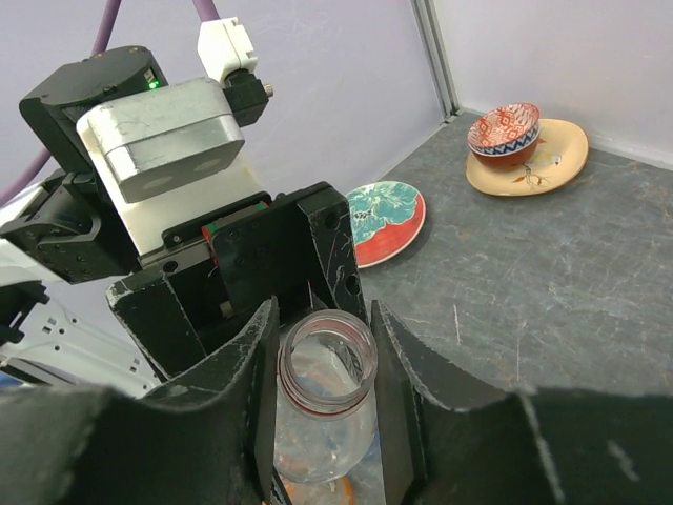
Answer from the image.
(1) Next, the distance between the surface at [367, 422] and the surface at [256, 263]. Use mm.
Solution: around 84 mm
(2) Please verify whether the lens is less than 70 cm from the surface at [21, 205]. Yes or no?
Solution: yes
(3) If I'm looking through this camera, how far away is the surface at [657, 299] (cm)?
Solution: around 49.8 cm
